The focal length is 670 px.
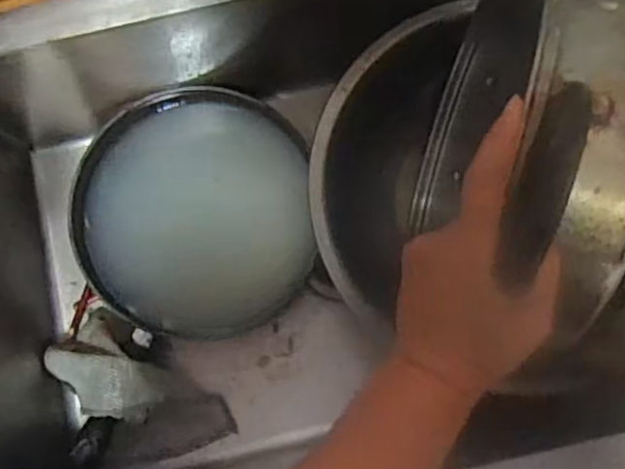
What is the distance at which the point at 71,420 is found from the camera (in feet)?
2.029

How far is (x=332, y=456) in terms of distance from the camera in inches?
12.97

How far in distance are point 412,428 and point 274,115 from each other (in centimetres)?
36.5

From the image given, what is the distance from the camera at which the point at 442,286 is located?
329mm

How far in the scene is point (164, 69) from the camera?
0.630 meters

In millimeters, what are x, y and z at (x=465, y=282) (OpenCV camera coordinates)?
(72, 22, 317)

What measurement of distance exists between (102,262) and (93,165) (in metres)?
0.088

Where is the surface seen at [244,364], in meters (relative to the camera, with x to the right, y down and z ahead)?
(-0.063, 0.119, 0.638)

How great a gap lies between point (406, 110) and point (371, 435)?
37.9 centimetres

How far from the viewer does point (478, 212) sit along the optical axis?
31.4 cm

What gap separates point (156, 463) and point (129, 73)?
1.172 feet

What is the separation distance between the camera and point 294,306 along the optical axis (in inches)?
25.43

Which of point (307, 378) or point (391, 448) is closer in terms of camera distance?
point (391, 448)

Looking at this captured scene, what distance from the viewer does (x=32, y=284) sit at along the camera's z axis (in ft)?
2.306

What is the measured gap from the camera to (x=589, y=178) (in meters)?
0.335

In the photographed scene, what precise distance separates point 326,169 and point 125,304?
222 mm

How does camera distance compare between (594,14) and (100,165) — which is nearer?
(594,14)

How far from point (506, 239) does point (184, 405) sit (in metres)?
0.406

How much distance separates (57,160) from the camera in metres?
0.652

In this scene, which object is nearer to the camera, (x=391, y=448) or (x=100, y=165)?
(x=391, y=448)

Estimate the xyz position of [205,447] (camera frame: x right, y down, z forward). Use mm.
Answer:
(-97, 191, 625)
